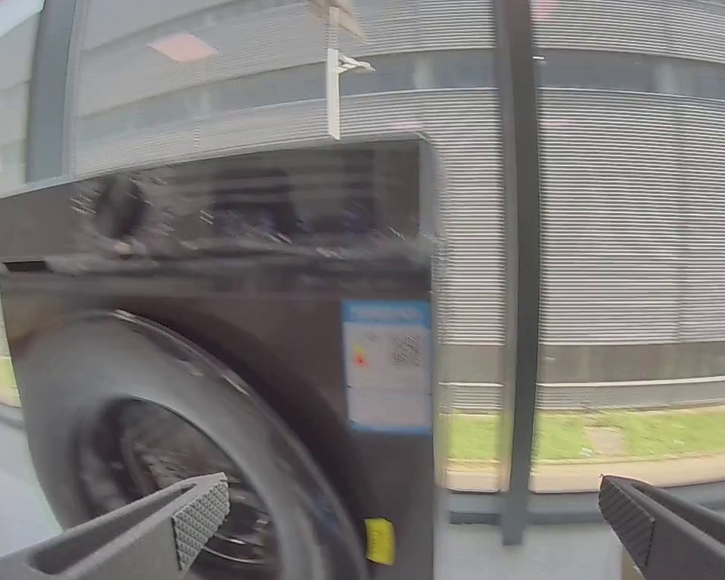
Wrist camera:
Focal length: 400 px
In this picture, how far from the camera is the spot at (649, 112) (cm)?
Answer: approximately 76.3cm
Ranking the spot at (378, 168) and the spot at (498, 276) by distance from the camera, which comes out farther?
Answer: the spot at (498, 276)
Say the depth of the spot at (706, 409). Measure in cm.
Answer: approximately 83.3cm
